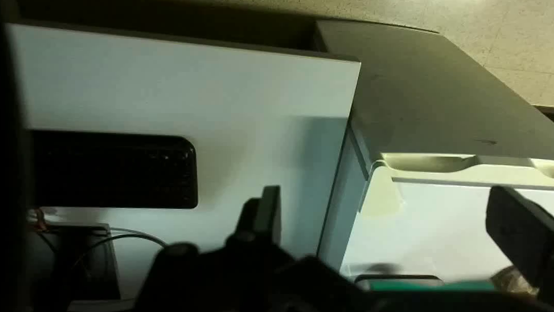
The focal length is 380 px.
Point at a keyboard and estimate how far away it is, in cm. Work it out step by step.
Position in the image: (118, 171)
Edges: (33, 170), (196, 168)
Apparent size = sqrt((196 - 33)^2 + (170 - 168)^2) = 163 px
Actual size: about 31.0 cm
Depth = focal length * actual size / apparent size = 380 * 31.0 / 163 = 72.3 cm
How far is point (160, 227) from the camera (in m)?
0.871
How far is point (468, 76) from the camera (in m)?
1.054
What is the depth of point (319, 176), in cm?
82.8
